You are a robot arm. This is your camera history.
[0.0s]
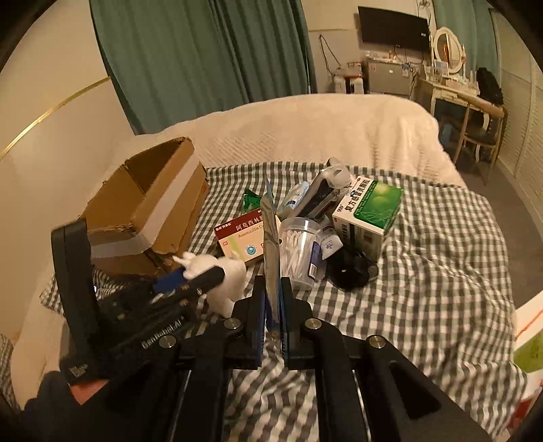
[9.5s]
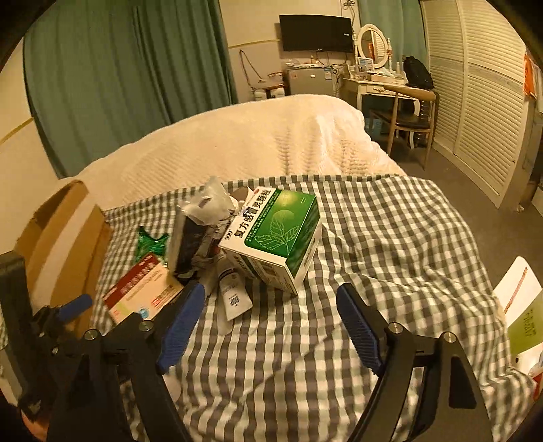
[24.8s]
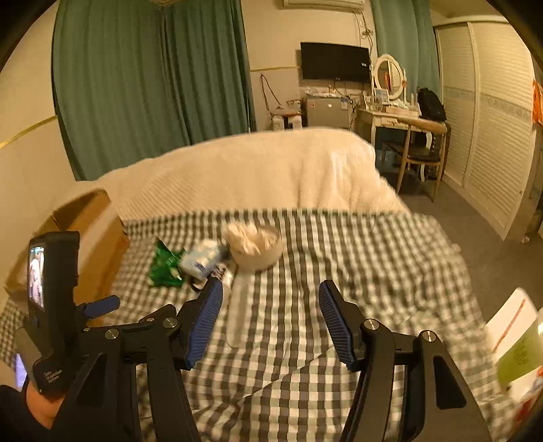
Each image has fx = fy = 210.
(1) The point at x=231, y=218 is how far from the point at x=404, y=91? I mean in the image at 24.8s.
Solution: 2.362 m
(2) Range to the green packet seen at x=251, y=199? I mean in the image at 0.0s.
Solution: 0.380 m
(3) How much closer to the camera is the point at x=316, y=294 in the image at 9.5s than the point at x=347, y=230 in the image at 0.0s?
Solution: 0.054 m
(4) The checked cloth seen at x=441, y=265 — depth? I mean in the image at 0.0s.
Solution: 0.236 m
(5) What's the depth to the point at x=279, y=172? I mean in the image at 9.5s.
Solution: 0.384 m
